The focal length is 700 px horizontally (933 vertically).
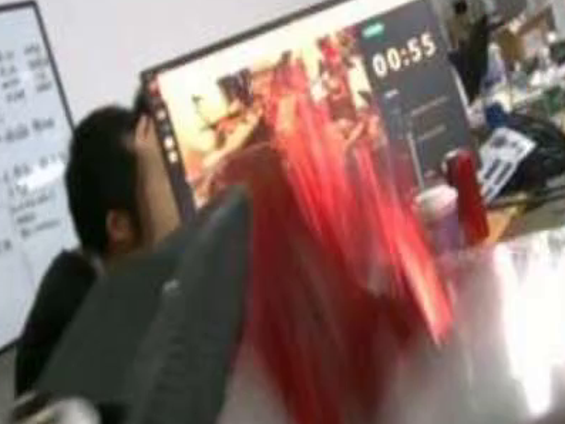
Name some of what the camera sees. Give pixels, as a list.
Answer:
- can (349, 281)

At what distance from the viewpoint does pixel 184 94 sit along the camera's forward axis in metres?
1.341

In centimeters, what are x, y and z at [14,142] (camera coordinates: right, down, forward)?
(-91.5, -18.5, 255.4)

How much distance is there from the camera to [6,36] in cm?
258.6

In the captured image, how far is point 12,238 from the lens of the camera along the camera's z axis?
2.516 m

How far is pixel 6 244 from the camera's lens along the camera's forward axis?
8.205 feet

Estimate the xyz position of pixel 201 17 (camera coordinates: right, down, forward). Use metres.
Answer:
(-0.388, -0.716, 3.447)

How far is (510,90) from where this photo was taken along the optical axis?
2194 millimetres

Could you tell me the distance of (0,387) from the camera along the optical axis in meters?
2.574

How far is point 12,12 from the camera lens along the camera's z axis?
2.613 meters

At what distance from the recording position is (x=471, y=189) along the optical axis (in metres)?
1.289
